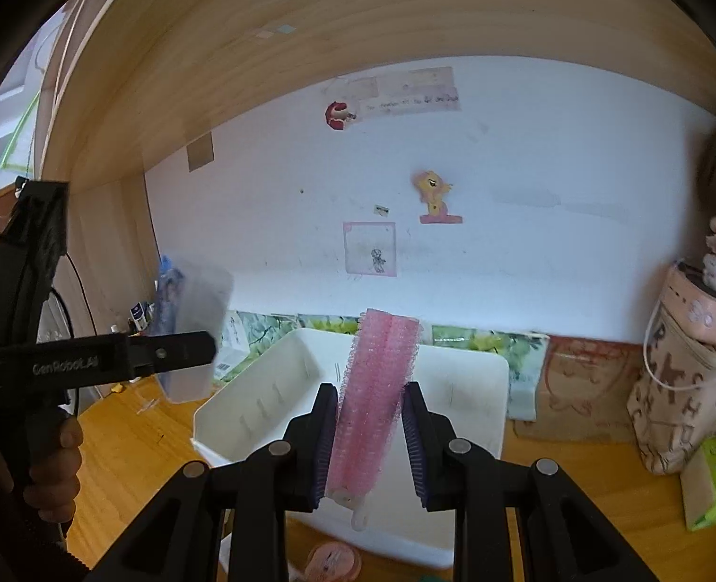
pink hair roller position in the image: (375, 398)
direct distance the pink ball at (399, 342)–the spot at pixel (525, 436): No pink ball visible
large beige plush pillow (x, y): Not found
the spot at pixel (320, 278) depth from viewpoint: 16.3 inches
